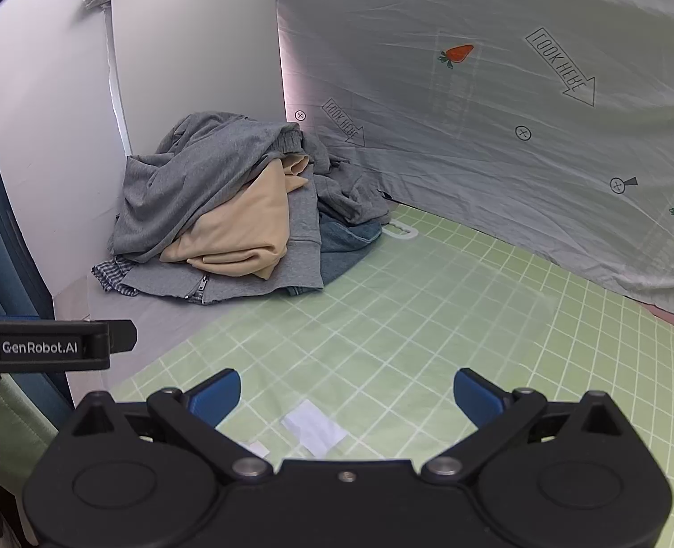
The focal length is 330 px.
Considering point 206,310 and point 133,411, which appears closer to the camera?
point 133,411

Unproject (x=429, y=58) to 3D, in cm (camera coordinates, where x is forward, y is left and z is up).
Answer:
(49.4, -16.2, 39.2)

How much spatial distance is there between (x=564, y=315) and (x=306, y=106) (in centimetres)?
71.7

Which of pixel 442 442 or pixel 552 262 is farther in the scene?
pixel 552 262

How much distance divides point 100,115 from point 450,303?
0.705 meters

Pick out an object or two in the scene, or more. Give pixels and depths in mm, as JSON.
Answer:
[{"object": "printed sheet", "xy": [499, 157], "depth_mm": 537}, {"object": "green grid mat", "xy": [432, 318], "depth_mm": 418}]

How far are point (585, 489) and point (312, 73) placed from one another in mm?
828

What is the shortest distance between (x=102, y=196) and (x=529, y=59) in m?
0.803

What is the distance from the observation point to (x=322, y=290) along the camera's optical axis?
0.475 meters

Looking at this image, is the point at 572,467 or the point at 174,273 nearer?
the point at 572,467

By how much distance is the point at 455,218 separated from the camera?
2.057ft

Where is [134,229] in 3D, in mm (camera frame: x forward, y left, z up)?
(516, 366, 83)

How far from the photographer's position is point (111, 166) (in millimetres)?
525

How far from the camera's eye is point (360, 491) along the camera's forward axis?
48 millimetres

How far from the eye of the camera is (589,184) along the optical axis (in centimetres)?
42.3

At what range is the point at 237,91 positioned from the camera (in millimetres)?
636

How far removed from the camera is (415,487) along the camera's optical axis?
0.158ft

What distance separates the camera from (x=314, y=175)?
599 millimetres
